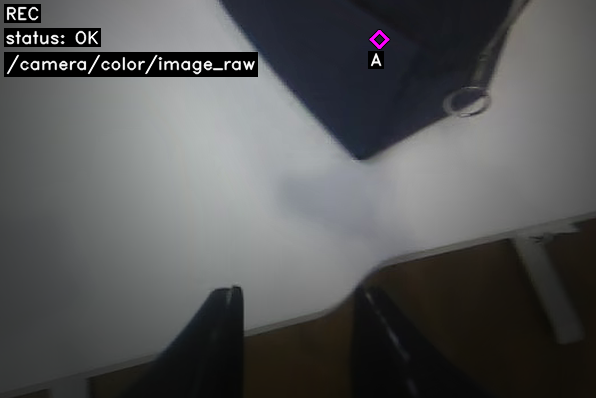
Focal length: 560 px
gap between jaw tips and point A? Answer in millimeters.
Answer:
256 millimeters.
